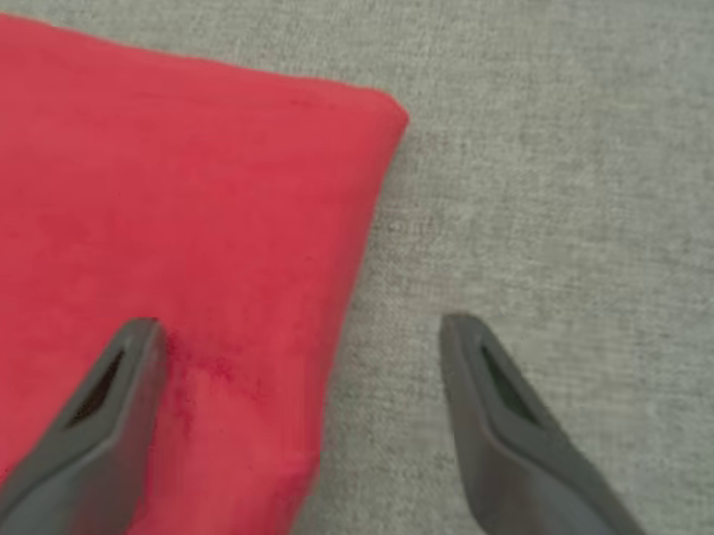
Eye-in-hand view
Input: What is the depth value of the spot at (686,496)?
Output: Roughly 110mm from the viewpoint.
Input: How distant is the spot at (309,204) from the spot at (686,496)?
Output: My estimate is 74mm.
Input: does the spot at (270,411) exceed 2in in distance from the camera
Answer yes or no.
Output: Yes.
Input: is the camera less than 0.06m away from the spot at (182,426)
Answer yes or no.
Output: No.
